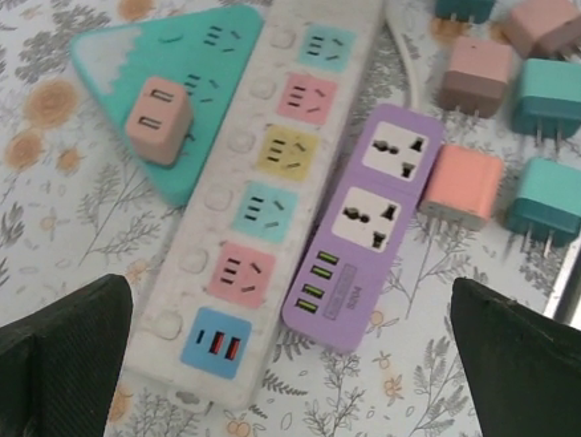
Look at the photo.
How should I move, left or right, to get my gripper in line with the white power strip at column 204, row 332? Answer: left
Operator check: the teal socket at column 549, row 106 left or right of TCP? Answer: right
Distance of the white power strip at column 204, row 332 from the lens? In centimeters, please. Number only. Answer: 30.4
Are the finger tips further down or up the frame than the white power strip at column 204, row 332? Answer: up
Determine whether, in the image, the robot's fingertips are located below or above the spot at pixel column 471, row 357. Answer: above
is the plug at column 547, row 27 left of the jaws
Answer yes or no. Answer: no
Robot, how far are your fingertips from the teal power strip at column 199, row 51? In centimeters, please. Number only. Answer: 25.9
